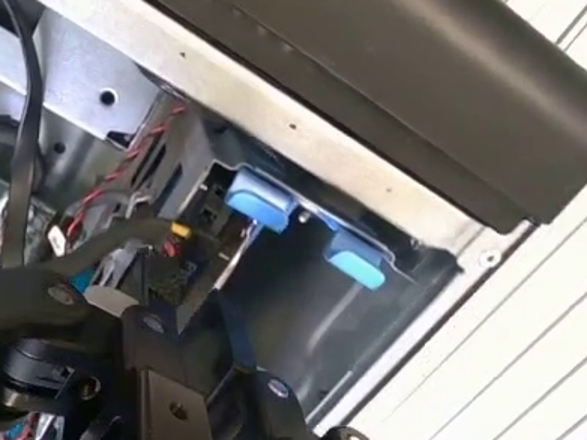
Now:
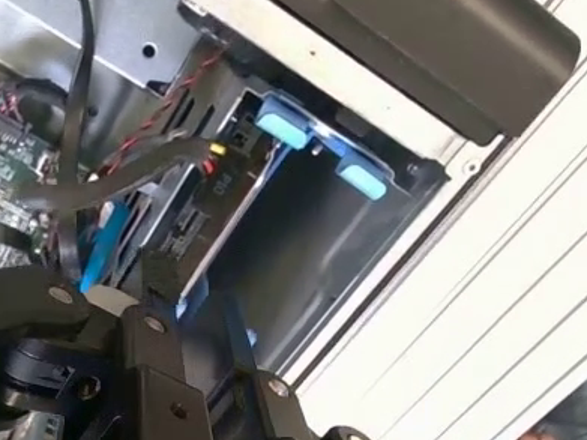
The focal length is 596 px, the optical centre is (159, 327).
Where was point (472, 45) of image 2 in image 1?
[494, 118]
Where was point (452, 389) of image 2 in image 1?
[456, 438]
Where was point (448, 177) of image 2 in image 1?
[460, 269]
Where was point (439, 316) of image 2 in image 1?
[442, 362]
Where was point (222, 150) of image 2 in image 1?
[186, 233]
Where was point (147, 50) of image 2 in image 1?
[106, 97]
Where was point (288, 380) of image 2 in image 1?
out of view
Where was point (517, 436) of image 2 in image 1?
out of view
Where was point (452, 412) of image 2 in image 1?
out of view
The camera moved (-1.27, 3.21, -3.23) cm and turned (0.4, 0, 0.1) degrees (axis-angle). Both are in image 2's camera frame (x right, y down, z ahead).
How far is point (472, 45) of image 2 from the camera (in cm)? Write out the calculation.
In image 1: (494, 118)
Lens distortion: small
Corrected for the turn = (494, 118) rotated by (-0.4, 0, -0.1) degrees = (493, 122)
Parallax in y = 122 - 45 = 77 px
Pixels from centre = 122 - 327 = -205 px
Depth = (focal length * move down - pixels from centre * move ahead) / parallax = (596 * 3.21 - (-205) * (-3.23)) / 77 = (1913.16 - 662.15) / 77 = 1251.01 / 77 = 16.2 cm
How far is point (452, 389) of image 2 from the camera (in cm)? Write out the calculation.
In image 1: (456, 438)
Lens distortion: small
Corrected for the turn = (456, 438) rotated by (-0.4, 0, -0.1) degrees = (457, 442)
Parallax in y = 442 - 389 = 53 px
Pixels from centre = 442 - 327 = 115 px
Depth = (focal length * move down - pixels from centre * move ahead) / parallax = (596 * 3.21 - 115 * (-3.23)) / 53 = (1913.16 - (-371.45)) / 53 = 2284.61 / 53 = 43.1 cm
